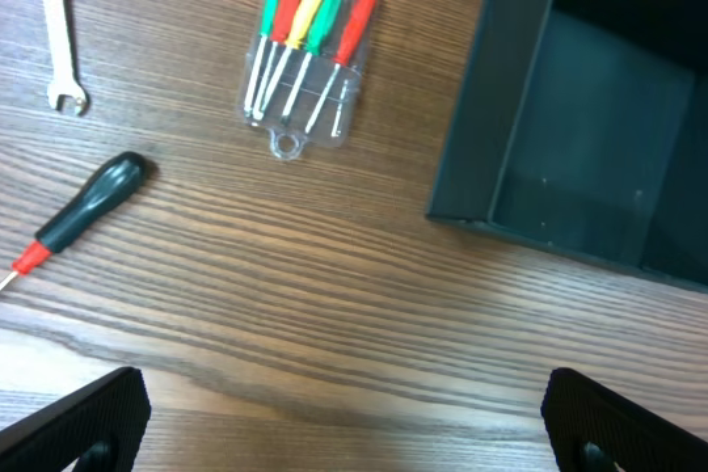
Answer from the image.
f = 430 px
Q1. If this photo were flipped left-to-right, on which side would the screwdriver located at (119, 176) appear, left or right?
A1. right

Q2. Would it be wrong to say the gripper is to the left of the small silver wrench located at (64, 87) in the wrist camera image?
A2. yes

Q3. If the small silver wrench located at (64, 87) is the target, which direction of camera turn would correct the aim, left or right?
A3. left

